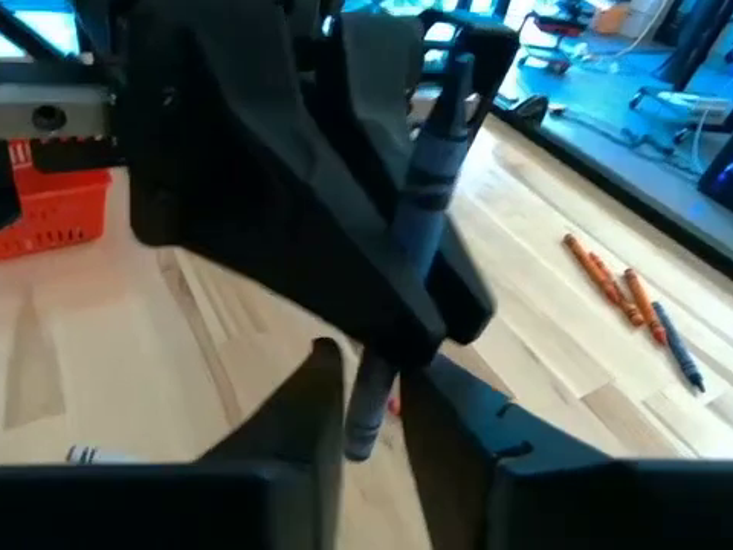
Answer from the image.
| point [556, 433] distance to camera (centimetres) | 6.8 |
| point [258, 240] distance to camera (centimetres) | 10.5 |
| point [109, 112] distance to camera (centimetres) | 10.2 |
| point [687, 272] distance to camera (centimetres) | 51.6 |
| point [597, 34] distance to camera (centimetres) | 480.0 |
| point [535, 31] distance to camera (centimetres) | 398.5 |
